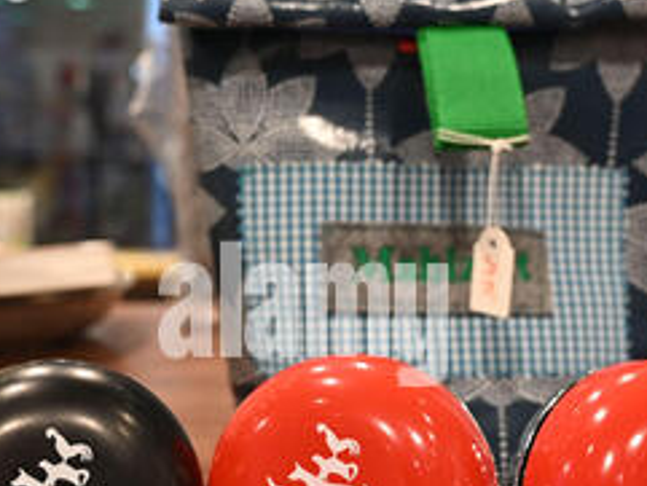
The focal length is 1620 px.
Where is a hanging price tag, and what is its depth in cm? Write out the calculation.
Position in the image: (492, 275)
Opposite edges: (492, 315), (495, 226)
Apparent span = √((495 - 492)² + (315 - 226)²) = 89 px
Real span ≈ 2.2 cm
Depth = focal length · real span / apparent span = 1620 · 2.2 / 89 = 40.0 cm
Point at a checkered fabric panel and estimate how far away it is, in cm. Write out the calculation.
Position in the image: (436, 202)
Opposite edges: (245, 253), (624, 277)
Apparent span = √((624 - 245)² + (277 - 253)²) = 380 px
Real span ≈ 9.7 cm
Depth = focal length · real span / apparent span = 1620 · 9.7 / 380 = 41.4 cm
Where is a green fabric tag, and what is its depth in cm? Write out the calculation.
Position in the image: (473, 87)
Opposite edges: (449, 28), (492, 138)
Apparent span = √((492 - 449)² + (138 - 28)²) = 118 px
Real span ≈ 2.9 cm
Depth = focal length · real span / apparent span = 1620 · 2.9 / 118 = 39.8 cm
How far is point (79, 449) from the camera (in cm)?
31.0
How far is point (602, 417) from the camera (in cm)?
31.1
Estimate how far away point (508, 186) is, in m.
0.420
